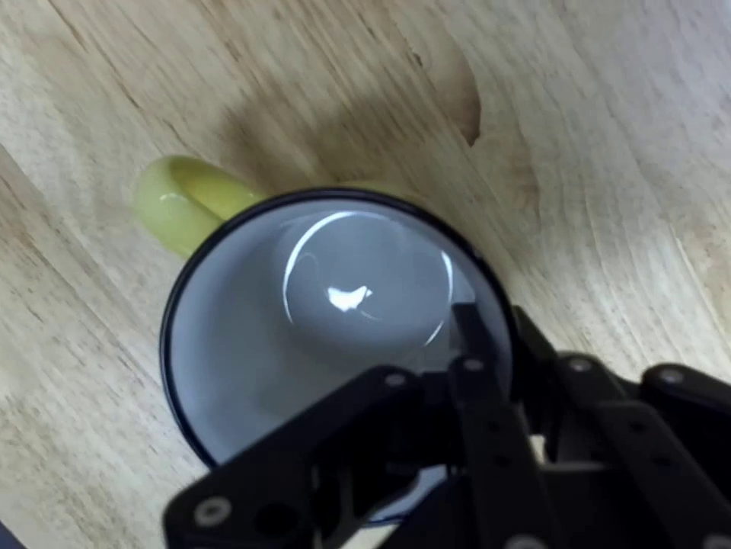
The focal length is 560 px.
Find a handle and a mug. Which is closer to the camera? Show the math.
Handle: pixel (192, 195), depth ≈ 18.5 cm
Mug: pixel (327, 277), depth ≈ 20.7 cm
Comparison: 18.5 < 20.7
Closer: handle
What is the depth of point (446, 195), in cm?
21.9
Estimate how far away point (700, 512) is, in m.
0.07
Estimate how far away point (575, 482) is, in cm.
9.3
